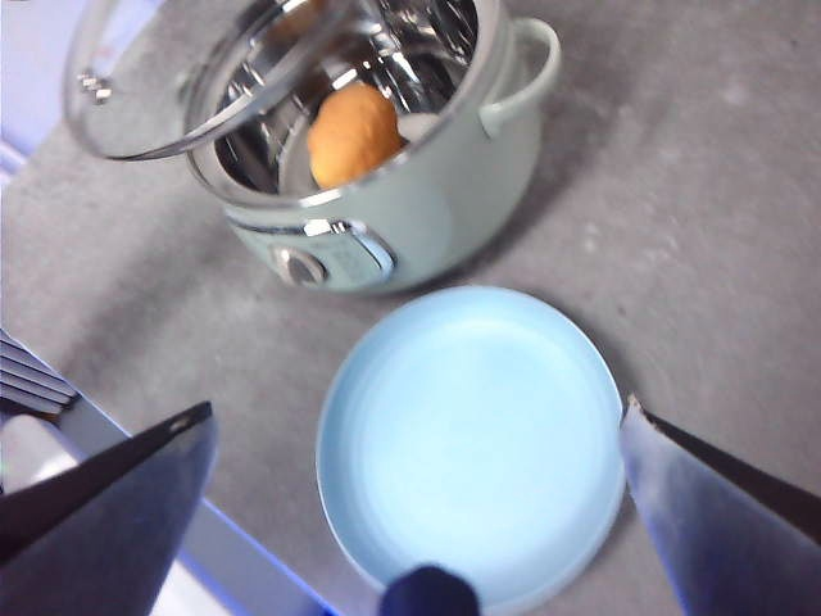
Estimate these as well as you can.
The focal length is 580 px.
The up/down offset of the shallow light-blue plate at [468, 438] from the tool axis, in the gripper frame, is 14.6 cm down.
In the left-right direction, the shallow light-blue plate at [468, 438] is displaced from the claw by 3.2 cm right.
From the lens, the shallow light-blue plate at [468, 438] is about 38.0 cm away.
